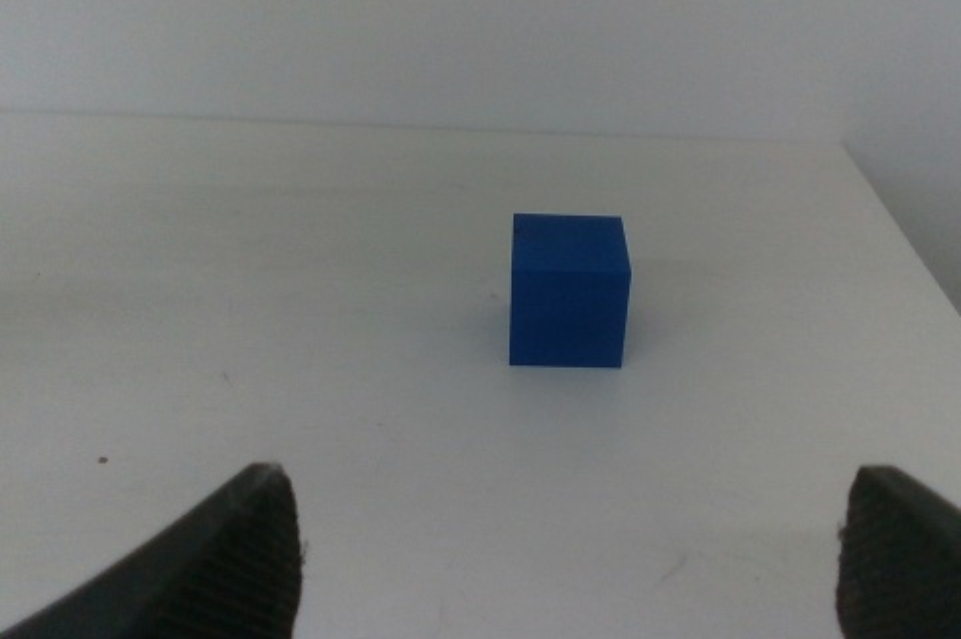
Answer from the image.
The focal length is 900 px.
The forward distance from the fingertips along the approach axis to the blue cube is 257 millimetres.
